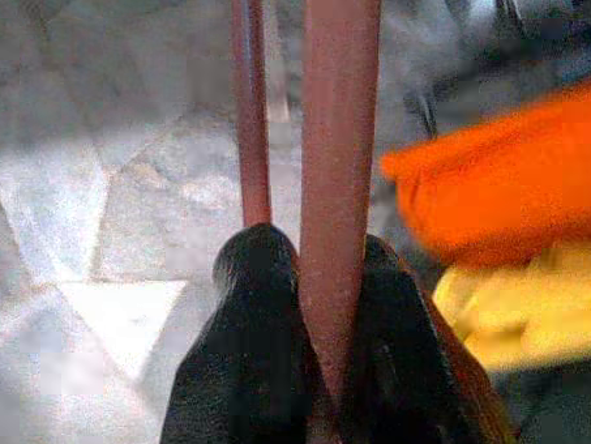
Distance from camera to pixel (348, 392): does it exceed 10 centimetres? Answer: No.
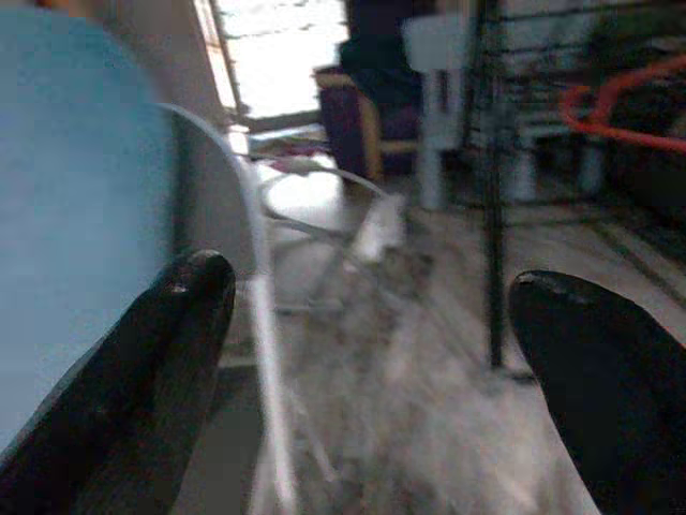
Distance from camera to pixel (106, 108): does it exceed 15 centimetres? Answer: Yes.
